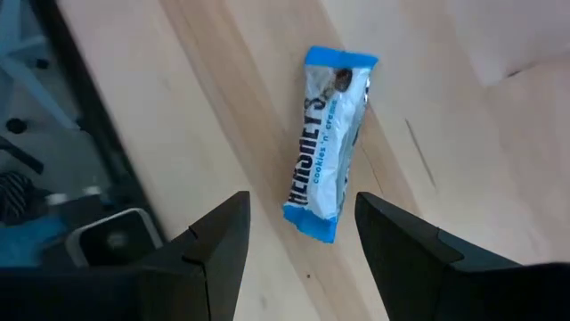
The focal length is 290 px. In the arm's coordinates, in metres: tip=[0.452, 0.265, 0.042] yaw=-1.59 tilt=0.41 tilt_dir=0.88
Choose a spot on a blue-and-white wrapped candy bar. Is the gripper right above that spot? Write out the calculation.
Blue-and-white wrapped candy bar: pixel (327, 144)
Spot straight below the gripper: (323, 194)
Offset right in the picture ≈ 0.002 m
Offset up in the picture ≈ 0.023 m
Picture right, in the arm's axes = (cos(yaw), sin(yaw)) = (cos(-1.59), sin(-1.59)) = (-0.019, -1.000)
Picture up, in the arm's axes = (-sin(yaw), cos(yaw)) = (1.000, -0.019)
Move = offset right × picture right + offset up × picture up = 0.002 × (-0.019, -1.000) + 0.023 × (1.000, -0.019) = (0.023, -0.002) m
New position = tip + move = (0.452, 0.265) + (0.023, -0.002) = (0.475, 0.263) m
Length of the move = √(0.023² + (-0.002)²) = 0.023 m
Lined up (within 0.02 m)? 0.023 ≥ 0.02, so no
